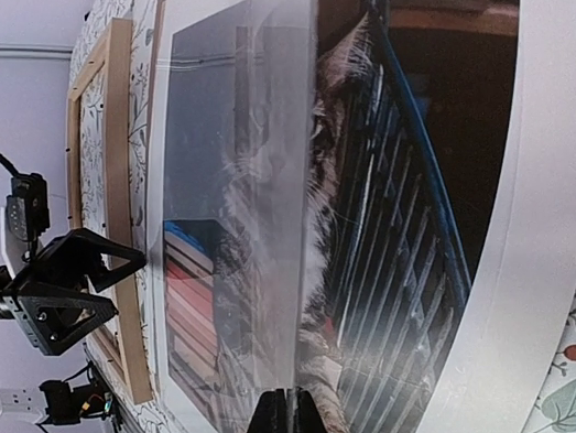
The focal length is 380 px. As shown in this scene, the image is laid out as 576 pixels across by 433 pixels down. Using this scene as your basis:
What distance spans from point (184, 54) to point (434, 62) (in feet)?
0.646

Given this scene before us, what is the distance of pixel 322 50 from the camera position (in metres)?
0.152

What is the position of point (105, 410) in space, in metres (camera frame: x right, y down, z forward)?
(-0.350, 0.374, 0.598)

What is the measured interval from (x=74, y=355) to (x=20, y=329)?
155 mm

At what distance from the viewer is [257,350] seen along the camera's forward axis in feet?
0.671

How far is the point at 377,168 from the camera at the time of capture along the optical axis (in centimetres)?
13.7

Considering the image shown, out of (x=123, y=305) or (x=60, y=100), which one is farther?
(x=60, y=100)

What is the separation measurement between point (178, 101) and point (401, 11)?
185 mm

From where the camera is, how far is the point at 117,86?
0.353 meters

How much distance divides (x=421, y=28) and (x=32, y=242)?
0.328m

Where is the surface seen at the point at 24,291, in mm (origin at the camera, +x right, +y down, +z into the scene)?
(-207, 60, 242)

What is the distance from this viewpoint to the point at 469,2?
101 mm

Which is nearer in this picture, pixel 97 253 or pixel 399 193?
pixel 399 193

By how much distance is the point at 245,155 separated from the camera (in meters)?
0.199

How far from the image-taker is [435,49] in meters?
0.113

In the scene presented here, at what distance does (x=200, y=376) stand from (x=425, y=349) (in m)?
0.198

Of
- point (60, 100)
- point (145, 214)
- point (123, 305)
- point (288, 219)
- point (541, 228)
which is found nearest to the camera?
point (541, 228)

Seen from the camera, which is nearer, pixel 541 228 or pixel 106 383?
pixel 541 228

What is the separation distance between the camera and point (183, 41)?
0.823ft

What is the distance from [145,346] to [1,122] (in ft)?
2.294

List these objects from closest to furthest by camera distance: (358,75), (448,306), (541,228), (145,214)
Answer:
(541,228) < (448,306) < (358,75) < (145,214)

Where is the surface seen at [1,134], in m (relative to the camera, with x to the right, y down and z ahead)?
(-0.667, -0.189, 0.686)

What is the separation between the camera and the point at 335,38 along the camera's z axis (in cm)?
14.6
